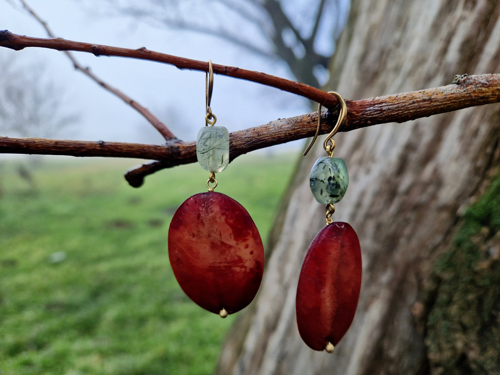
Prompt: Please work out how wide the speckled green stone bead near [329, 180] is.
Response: 0.4 inches

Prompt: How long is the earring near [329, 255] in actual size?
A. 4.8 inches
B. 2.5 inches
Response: B. 2.5 inches

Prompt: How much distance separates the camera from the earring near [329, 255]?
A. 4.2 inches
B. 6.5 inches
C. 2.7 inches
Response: A. 4.2 inches

